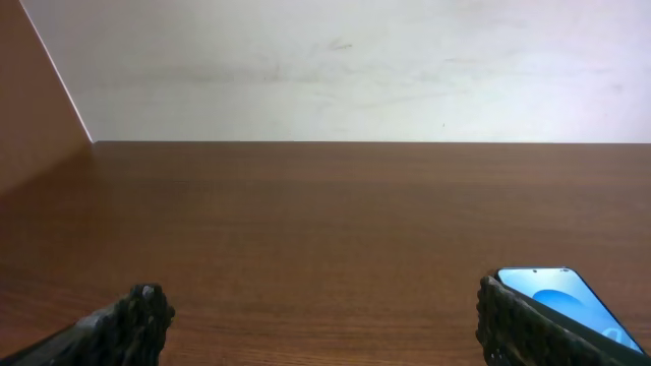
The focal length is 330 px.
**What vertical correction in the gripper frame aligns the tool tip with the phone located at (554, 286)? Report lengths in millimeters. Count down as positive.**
144

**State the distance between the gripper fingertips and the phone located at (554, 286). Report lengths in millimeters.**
298

